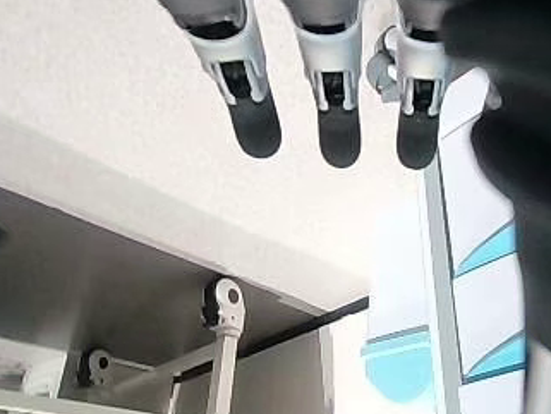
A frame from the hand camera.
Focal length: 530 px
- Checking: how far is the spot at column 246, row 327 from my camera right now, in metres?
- 1.59 meters
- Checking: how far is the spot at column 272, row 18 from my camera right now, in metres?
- 0.84 meters
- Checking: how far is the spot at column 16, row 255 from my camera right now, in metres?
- 1.38 meters
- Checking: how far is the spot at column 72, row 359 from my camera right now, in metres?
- 1.82 meters
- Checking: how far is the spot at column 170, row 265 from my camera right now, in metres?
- 1.36 meters
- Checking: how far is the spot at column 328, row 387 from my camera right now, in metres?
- 1.54 meters
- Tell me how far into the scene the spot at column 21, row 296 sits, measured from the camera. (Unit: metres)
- 1.53 meters
